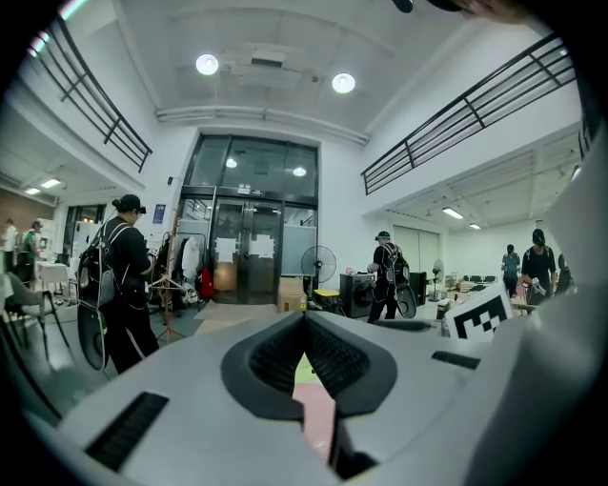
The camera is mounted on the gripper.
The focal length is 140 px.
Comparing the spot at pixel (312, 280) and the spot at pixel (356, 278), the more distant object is the spot at pixel (312, 280).
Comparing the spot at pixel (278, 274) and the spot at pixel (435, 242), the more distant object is the spot at pixel (435, 242).
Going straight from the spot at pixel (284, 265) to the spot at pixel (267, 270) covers 45 cm.
